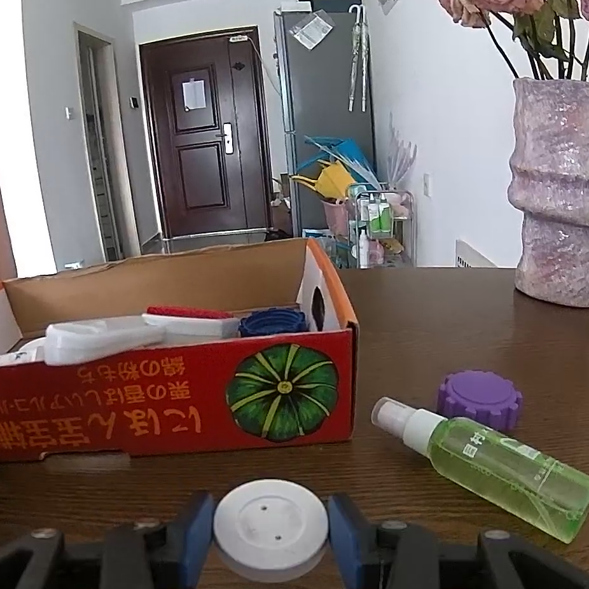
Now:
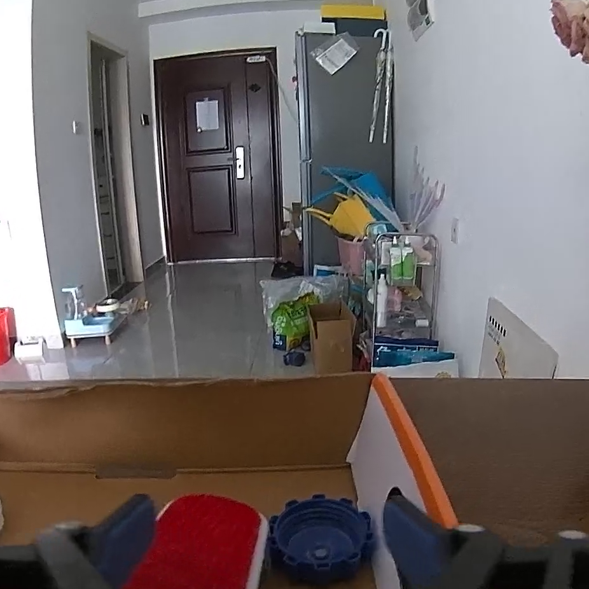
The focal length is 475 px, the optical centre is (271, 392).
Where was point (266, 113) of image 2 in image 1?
[251, 90]
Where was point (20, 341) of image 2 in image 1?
hidden
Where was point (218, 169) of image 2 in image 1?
[207, 146]
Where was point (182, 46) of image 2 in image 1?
[165, 30]
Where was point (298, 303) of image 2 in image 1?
hidden
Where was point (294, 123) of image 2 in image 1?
[278, 97]
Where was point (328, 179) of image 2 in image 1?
[311, 148]
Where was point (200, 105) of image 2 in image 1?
[186, 85]
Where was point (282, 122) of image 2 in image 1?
[267, 98]
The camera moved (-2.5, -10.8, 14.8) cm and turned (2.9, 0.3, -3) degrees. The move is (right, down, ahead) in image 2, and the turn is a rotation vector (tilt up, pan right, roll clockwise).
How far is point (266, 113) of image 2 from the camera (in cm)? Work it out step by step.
Match in image 1: (251, 90)
Lens distortion: too large to triangulate
Depth by eye ≈ 391.6 cm
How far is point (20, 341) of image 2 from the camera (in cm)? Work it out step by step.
Match in image 1: hidden, so can't triangulate
Depth by eye ≈ 265.4 cm
